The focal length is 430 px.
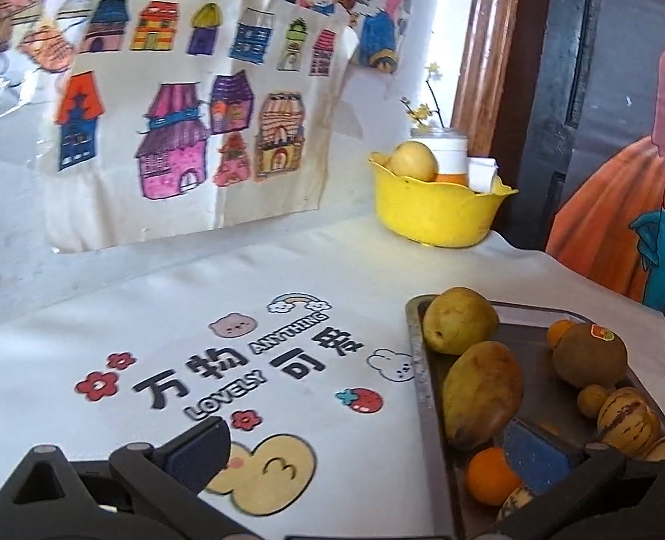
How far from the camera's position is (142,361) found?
28.0 cm

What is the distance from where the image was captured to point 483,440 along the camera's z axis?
227mm

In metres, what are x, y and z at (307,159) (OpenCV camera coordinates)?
(-0.032, -0.140, 0.530)

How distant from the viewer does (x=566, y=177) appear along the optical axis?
2.500 feet

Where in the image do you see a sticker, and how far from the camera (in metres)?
[603, 332], 0.289 metres

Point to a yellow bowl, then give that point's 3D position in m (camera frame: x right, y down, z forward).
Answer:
(436,207), at (0.128, -0.079, 0.524)

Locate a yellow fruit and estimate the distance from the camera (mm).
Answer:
[413, 159], 504 mm

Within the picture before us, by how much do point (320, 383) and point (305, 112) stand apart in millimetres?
342

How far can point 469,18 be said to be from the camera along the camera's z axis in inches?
23.13

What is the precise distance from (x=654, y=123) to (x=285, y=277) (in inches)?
29.57

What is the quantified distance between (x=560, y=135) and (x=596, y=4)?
30.7 cm

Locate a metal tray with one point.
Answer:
(530, 408)

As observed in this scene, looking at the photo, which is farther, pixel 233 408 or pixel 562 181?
pixel 562 181

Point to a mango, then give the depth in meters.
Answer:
(482, 393), 0.231 meters

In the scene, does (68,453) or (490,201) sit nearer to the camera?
(68,453)

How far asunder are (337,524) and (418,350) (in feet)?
0.525

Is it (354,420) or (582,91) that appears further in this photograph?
(582,91)

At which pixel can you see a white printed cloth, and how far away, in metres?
(189, 356), 0.294 metres

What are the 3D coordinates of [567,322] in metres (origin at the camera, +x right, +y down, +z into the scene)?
(0.209, 0.043, 0.341)

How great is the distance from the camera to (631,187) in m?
0.687

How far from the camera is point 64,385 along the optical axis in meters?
0.240

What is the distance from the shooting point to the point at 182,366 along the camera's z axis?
0.281 m

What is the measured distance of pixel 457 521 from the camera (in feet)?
0.588
